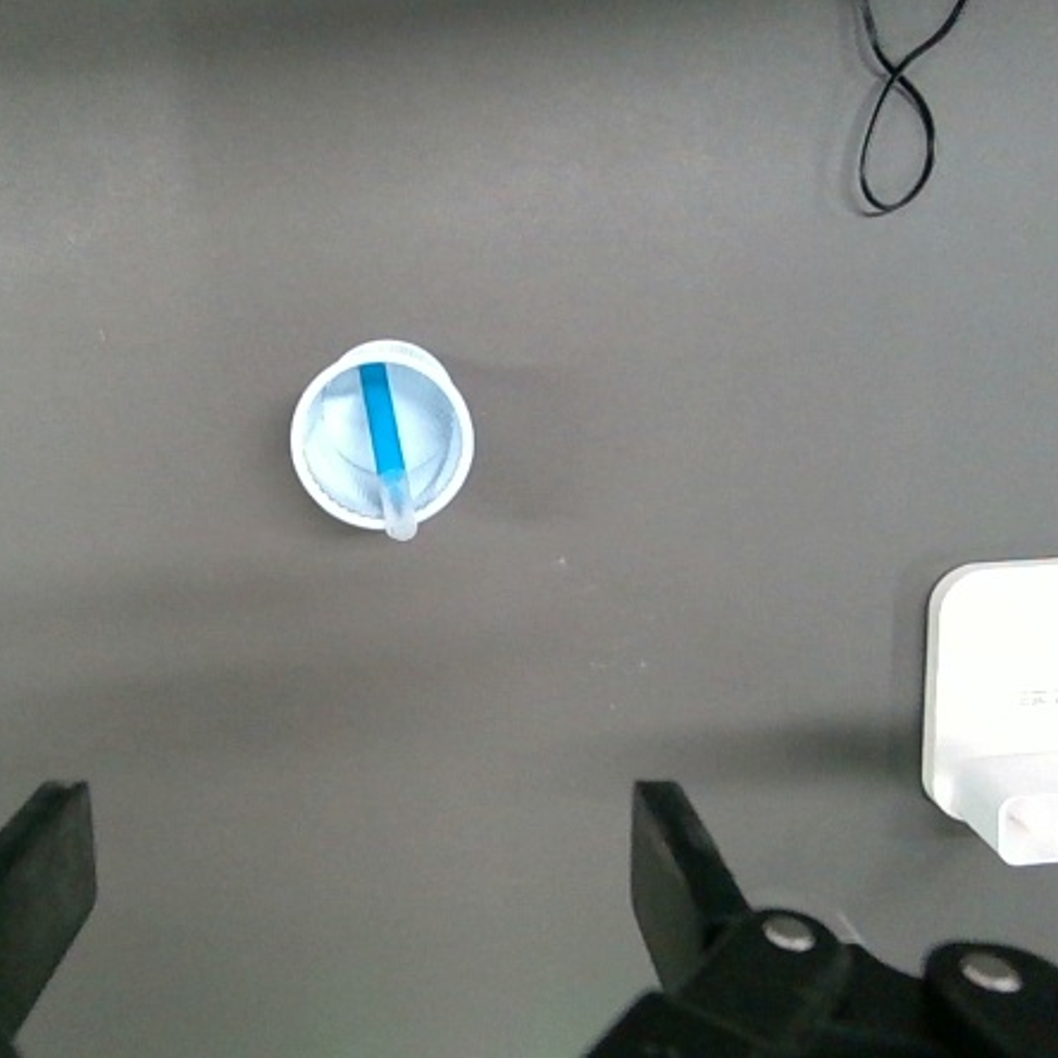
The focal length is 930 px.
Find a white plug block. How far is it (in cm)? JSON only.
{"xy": [1030, 639], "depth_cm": 56.0}
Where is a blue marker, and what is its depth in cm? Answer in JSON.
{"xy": [401, 520], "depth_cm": 45.7}
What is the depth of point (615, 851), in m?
0.615
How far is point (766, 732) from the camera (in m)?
0.594
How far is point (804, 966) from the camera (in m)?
0.098
